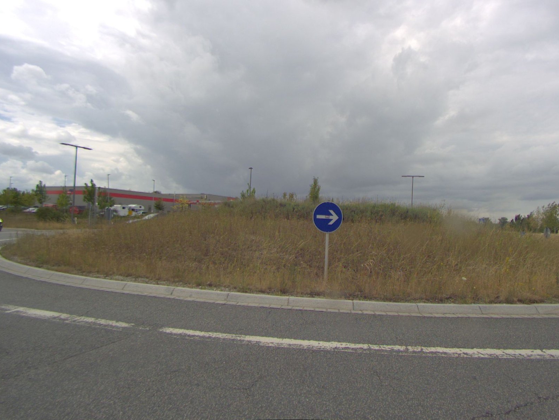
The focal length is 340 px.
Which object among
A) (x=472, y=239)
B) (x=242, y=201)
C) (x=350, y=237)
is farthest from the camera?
(x=242, y=201)

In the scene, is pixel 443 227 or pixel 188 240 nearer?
pixel 188 240

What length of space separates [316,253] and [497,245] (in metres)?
6.08

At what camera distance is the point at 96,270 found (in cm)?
750

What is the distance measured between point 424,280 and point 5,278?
830 cm

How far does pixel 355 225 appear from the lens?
11.0 m

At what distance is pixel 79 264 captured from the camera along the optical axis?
7823mm

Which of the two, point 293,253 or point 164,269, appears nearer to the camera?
point 164,269

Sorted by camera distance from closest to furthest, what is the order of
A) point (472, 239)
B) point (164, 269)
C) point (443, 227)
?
1. point (164, 269)
2. point (472, 239)
3. point (443, 227)

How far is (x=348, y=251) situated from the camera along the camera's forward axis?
857cm

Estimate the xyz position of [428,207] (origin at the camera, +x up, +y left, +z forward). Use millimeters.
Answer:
(116, -6719, 15190)

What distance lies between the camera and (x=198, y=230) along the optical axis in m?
10.9

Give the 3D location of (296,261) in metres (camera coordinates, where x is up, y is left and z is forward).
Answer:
(-1.22, -0.42, 8.48)

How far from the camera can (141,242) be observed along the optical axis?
10330 mm

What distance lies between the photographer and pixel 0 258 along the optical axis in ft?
30.0

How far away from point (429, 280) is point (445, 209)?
9.14 m

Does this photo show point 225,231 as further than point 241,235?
Yes

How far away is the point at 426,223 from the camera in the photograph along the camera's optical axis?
41.0 feet

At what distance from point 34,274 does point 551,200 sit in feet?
221

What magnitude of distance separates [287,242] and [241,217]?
10.4 feet

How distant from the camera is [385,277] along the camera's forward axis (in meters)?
7.54

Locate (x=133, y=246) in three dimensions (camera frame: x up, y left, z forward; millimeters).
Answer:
(-993, 4156, 10019)

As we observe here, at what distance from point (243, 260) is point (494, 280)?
543 centimetres
